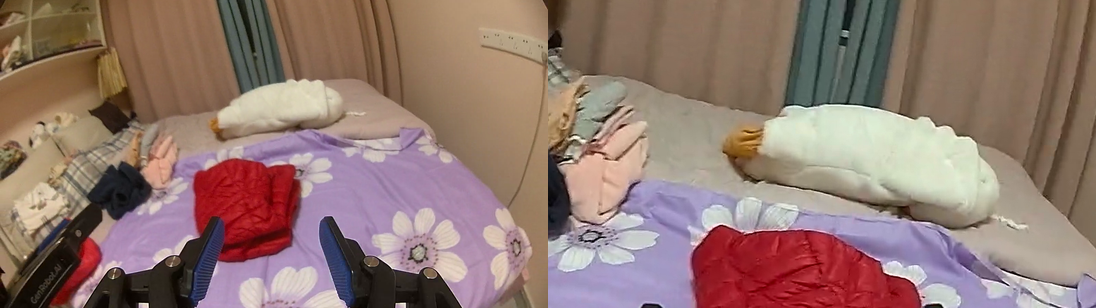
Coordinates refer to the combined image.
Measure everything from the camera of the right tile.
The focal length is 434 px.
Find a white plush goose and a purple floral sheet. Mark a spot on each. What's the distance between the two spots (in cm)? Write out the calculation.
White plush goose: at (877, 165), depth ≈ 84.1 cm
Purple floral sheet: at (627, 274), depth ≈ 63.9 cm
Difference in the image plane ≈ 46.3 cm
Depth difference = 84.1 - 63.9 = 20.2 cm
Total distance = sqrt(difference in the image plane^2 + depth difference^2) = sqrt(46.3^2 + 20.2^2) = 50.5 cm
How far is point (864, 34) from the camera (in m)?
1.38
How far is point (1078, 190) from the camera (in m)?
1.45
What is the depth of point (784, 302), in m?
0.51
